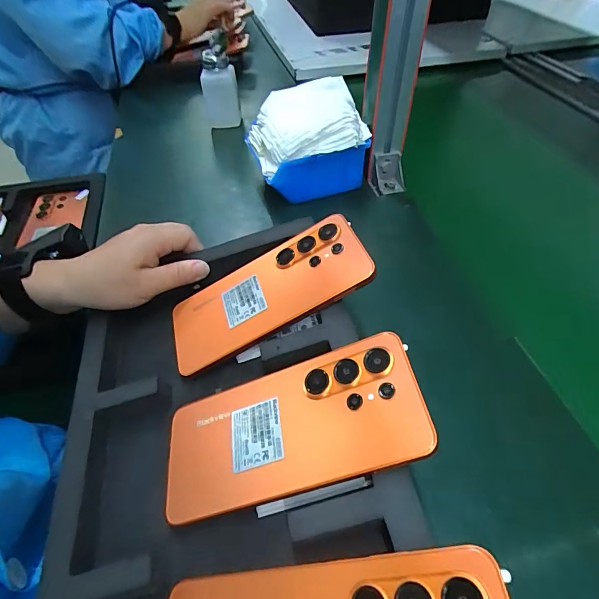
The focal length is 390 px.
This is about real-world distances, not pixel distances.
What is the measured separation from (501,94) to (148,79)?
0.811m

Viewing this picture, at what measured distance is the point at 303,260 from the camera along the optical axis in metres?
0.307

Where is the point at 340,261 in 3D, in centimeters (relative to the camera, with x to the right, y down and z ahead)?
(3.1, -2.8, 29.2)

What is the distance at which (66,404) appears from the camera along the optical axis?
0.610 m

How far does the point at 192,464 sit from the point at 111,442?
7.1cm

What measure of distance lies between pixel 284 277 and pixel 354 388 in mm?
114

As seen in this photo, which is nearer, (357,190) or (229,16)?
(357,190)

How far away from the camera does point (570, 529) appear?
9.73 inches

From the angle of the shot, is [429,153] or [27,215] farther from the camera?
[429,153]

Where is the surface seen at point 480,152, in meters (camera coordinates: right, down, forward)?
(0.528, -0.430, 1.130)

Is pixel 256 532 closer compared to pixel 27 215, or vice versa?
pixel 256 532

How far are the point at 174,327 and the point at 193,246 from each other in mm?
82

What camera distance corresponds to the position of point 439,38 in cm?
95.2

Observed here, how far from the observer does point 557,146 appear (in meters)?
1.057

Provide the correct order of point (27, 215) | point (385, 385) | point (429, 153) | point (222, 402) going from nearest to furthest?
point (385, 385) < point (222, 402) < point (27, 215) < point (429, 153)

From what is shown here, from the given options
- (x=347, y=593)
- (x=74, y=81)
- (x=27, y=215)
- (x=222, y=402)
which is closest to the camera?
(x=347, y=593)

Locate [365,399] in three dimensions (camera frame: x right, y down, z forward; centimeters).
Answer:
(3.9, 5.8, 22.5)

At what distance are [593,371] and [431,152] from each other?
828 millimetres

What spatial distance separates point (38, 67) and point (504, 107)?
1.075m

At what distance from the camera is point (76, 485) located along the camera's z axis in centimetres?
25.1

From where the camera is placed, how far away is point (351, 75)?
2.555 feet

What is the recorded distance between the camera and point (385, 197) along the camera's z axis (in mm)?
490

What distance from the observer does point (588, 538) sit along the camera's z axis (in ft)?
0.799
